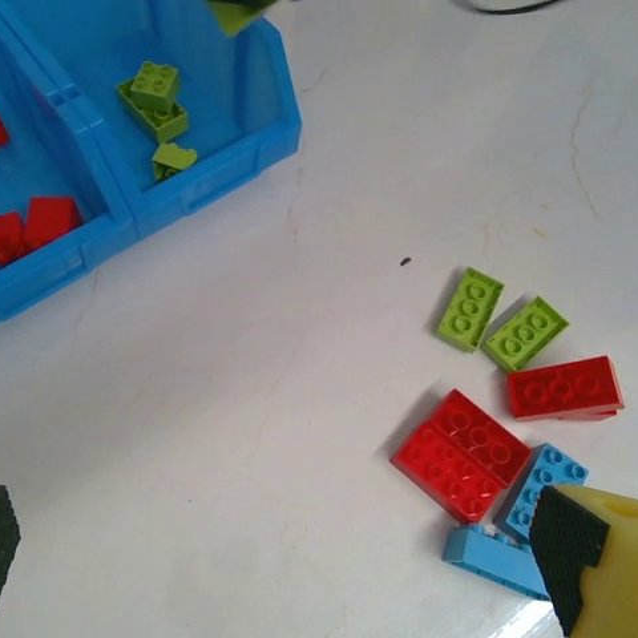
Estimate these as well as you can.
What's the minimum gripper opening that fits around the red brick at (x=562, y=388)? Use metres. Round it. 0.03 metres.
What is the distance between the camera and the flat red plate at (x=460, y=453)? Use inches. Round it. 13 inches.
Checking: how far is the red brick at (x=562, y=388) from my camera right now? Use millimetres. 349 millimetres.
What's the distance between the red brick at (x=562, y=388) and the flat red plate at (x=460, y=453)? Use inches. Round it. 3 inches.
